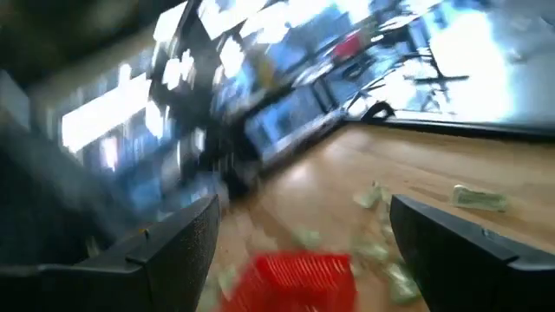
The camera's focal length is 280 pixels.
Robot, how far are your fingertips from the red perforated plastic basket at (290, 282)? ~29.9 cm.
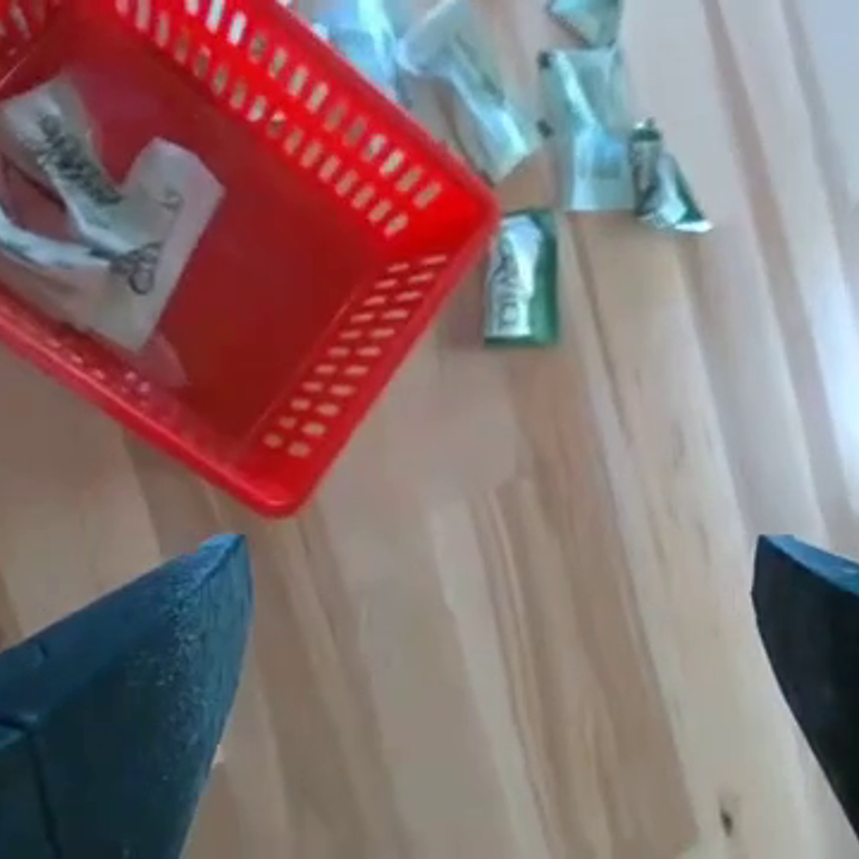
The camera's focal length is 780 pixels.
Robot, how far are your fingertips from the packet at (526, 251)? ~19.5 cm.
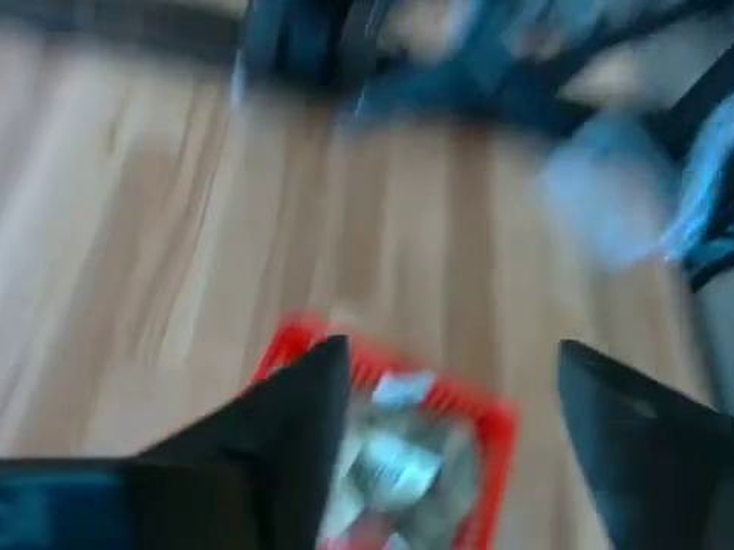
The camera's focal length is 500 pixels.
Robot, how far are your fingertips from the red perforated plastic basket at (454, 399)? ~20.4 cm.
